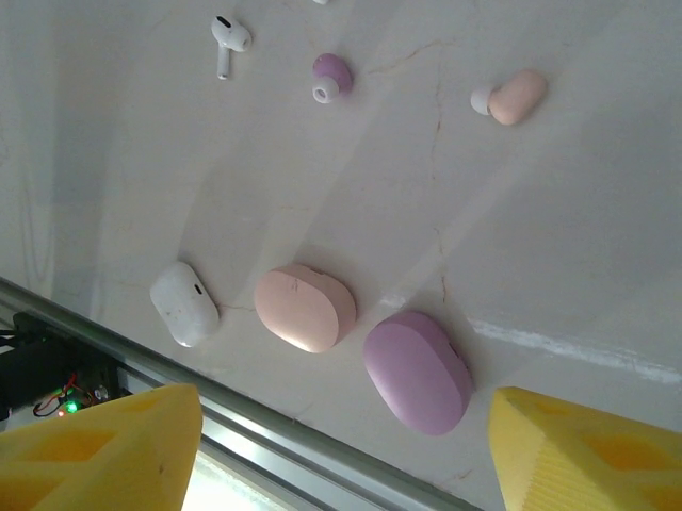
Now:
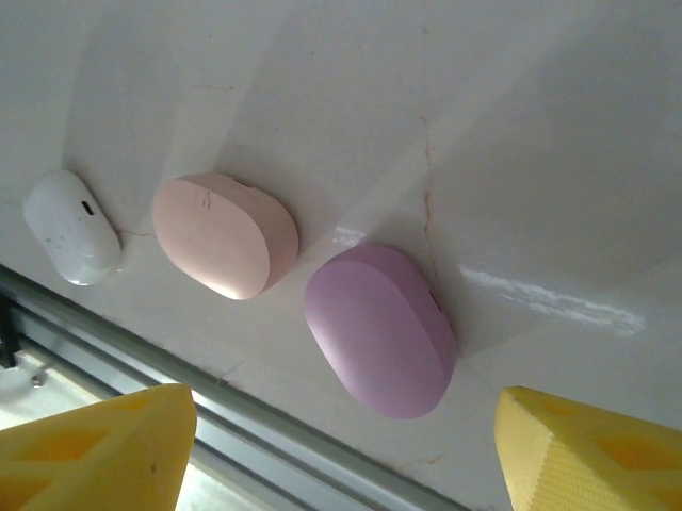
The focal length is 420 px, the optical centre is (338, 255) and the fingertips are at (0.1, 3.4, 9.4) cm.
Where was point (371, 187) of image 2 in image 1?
[405, 273]
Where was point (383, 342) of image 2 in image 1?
[419, 379]
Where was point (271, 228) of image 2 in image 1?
[338, 302]
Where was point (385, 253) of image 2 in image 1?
[416, 317]
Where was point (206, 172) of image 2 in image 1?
[289, 264]
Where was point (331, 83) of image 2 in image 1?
[376, 207]
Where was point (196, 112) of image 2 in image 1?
[282, 223]
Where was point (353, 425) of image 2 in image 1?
[400, 450]
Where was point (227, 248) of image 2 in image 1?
[309, 317]
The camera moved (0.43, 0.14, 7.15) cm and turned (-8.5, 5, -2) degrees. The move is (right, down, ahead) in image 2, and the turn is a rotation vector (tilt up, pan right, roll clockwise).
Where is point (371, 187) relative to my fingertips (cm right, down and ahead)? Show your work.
Match in image 1: (405, 273)
Lens distortion: small
With the camera's turn undone = (405, 273) rotated by (8.5, -5, 2) degrees = (368, 212)
Shift in y = 212 − 187 = 25 px
Pixels from centre = 212 − 255 = -43 px
Depth = (focal length × move down − pixels from centre × move ahead) / shift = (420 × 0.14 − (-43) × 7.15) / 25 = (58.8 − (-307.45)) / 25 = 366.25 / 25 = 14.7 cm
Right of the camera = (x − centre x) × depth / focal length = (371 − 338) × 14.7 / 420 = 1.2 cm
Down from the camera = (y − centre y) × depth / focal length = (187 − 255) × 14.7 / 420 = -2.4 cm
From the fingertips = (right, down, depth) − fingertips = (1.2, -2.4, 14.7) − (0.1, 3.4, 9.4) = (1.1, -5.8, 5.3) cm
If I closed now, would that point be between the fingertips? no
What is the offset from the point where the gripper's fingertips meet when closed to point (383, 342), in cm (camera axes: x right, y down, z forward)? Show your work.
Match in image 1: (419, 379)
Lens distortion: small
With the camera's turn undone = (419, 379) rotated by (8.5, -5, 2) degrees = (376, 315)
Shift in y = 315 − 342 = -27 px
Pixels from centre = 315 − 255 = 60 px
Depth = (focal length × move down − pixels from centre × move ahead) / shift = (420 × 0.14 − 60 × 7.15) / (-27) = (58.8 − 429) / (-27) = -370.2 / (-27) = 13.7 cm
Right of the camera = (x − centre x) × depth / focal length = (383 − 338) × 13.7 / 420 = 1.5 cm
Down from the camera = (y − centre y) × depth / focal length = (342 − 255) × 13.7 / 420 = 2.8 cm
From the fingertips = (right, down, depth) − fingertips = (1.5, 2.8, 13.7) − (0.1, 3.4, 9.4) = (1.4, -0.6, 4.3) cm
If I closed now, would that point be between the fingertips? no
